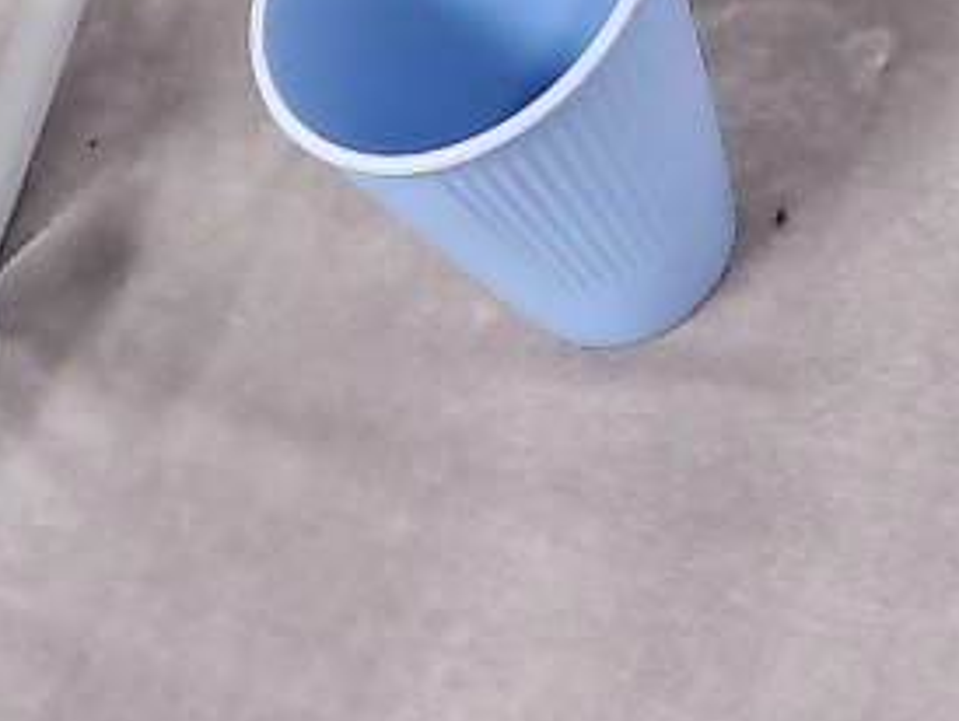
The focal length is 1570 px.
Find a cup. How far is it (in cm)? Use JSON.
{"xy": [470, 22], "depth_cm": 35.2}
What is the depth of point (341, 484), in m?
0.400
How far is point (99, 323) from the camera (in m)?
0.453
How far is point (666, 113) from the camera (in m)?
0.298
